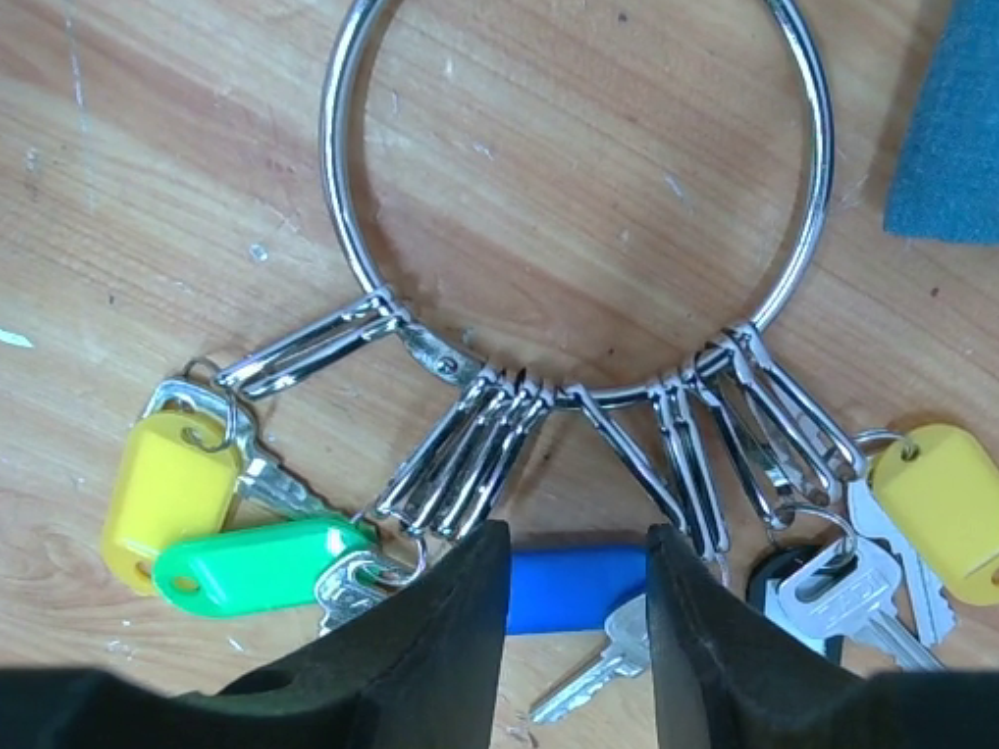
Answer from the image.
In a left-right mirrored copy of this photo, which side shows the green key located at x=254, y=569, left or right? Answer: Right
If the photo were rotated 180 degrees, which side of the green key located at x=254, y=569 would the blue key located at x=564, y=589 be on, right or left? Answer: Left
